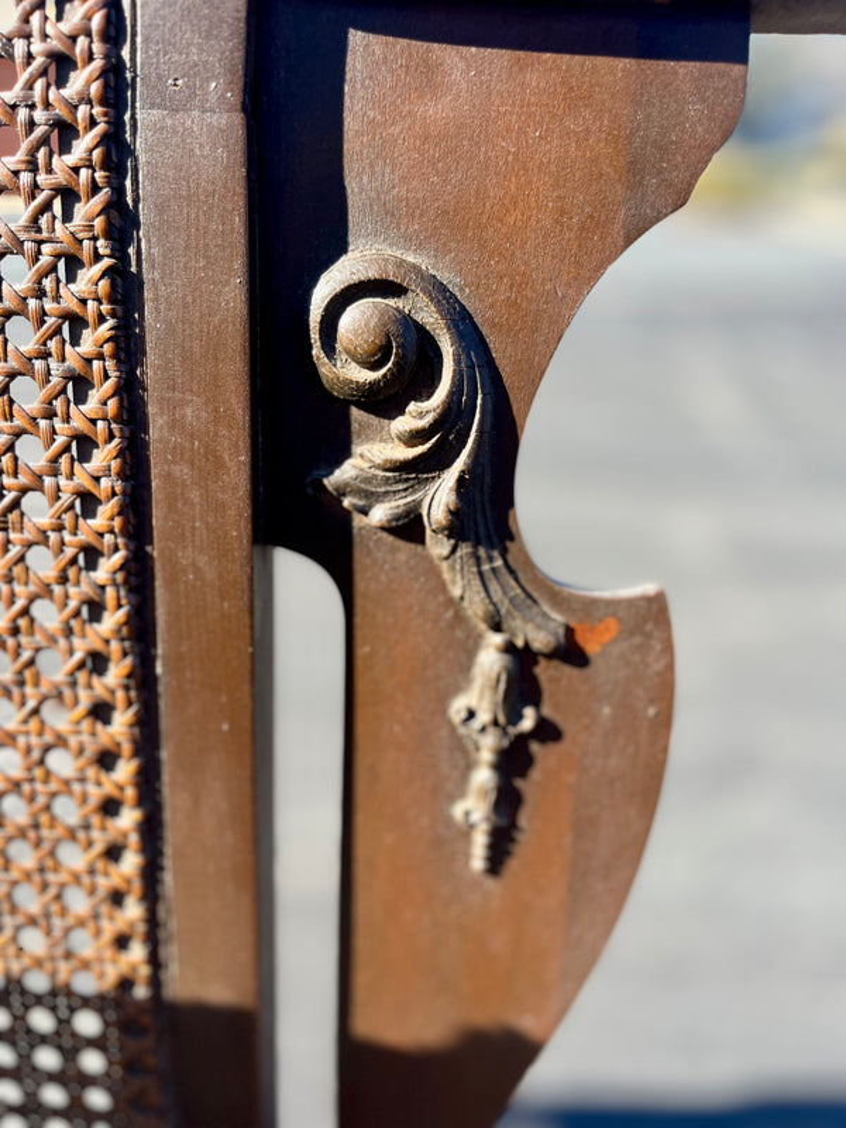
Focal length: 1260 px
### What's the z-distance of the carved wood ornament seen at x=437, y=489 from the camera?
~29.0 centimeters

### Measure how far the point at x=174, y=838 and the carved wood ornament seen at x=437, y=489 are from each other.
~11.2 centimeters

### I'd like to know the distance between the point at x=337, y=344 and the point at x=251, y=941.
~15.5 centimeters

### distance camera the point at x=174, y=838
~31.7 centimeters

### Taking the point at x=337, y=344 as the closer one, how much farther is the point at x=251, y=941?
~4.6 centimeters

